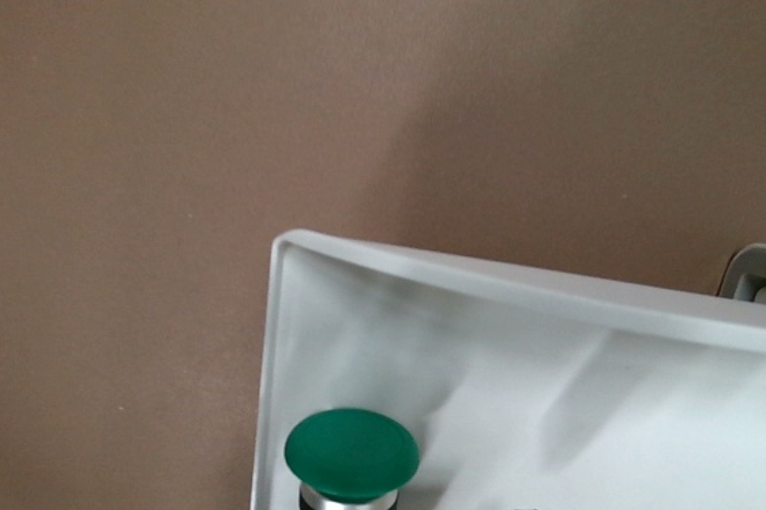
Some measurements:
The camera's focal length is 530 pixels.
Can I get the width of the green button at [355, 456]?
39 mm
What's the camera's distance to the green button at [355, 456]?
154 mm
